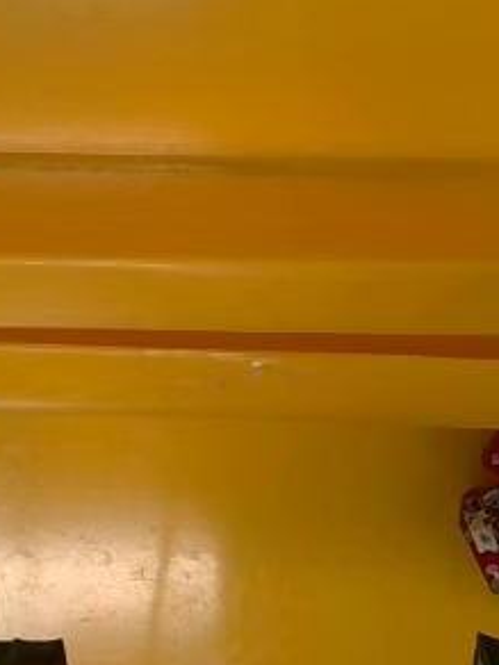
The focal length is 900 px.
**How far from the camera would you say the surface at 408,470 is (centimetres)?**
approx. 26.0 centimetres

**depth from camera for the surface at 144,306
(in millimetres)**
approx. 173 millimetres

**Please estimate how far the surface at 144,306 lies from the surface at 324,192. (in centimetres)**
approx. 5.9 centimetres

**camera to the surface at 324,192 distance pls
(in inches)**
approx. 8.2 inches

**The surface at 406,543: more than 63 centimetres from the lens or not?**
nope

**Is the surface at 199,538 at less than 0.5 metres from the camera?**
yep

